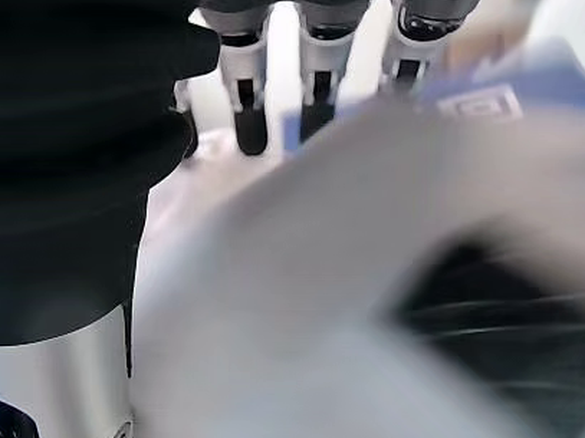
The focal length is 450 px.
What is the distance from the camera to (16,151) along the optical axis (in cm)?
5.9

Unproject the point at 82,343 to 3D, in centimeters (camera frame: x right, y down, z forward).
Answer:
(-5.4, 3.2, 11.0)

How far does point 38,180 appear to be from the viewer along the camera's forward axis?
61 mm

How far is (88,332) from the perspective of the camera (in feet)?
0.362

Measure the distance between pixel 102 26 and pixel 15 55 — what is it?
1.0cm

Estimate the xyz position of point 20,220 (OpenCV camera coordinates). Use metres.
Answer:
(-0.039, 0.000, 0.063)

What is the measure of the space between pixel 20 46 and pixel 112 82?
0.011m

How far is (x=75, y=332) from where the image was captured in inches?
4.17

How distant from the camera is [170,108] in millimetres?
76

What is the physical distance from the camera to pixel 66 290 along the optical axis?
0.294 feet

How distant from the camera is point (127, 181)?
68 millimetres

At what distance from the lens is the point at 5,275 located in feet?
0.269

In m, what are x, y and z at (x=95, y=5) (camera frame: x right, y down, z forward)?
(-0.023, -0.024, 0.053)

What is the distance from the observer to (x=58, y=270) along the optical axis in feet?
0.279
